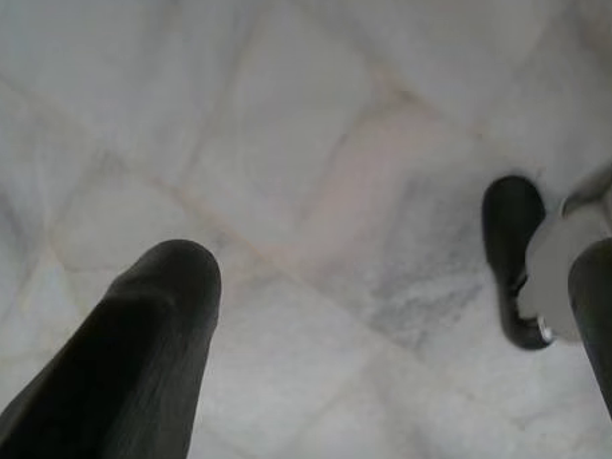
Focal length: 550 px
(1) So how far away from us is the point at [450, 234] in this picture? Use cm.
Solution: 58.0 cm
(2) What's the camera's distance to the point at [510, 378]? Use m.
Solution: 0.580 m
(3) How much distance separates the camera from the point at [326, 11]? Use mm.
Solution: 583 mm
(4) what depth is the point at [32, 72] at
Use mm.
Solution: 652 mm
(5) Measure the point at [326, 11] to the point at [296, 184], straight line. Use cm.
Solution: 18.6 cm
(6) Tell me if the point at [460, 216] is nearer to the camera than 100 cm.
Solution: yes
